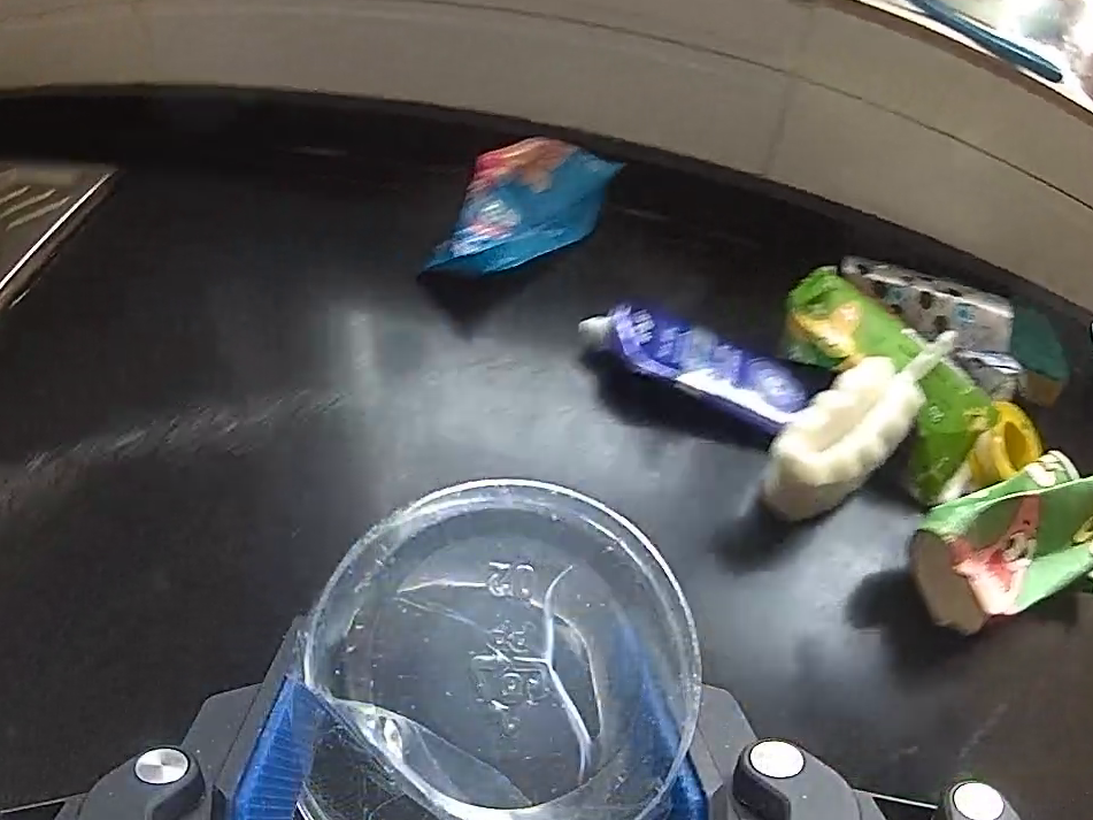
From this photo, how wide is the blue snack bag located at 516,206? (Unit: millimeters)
That'd be about 64 mm.

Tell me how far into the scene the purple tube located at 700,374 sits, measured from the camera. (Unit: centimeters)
I'd say 29.2 cm.

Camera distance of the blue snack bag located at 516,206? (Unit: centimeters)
It's about 35.5 cm away.

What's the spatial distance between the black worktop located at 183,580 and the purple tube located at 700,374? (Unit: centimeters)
22.6 cm or so.

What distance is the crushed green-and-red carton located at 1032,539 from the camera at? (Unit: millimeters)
219 mm.

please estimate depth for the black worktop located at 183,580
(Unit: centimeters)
It's about 24.5 cm away.

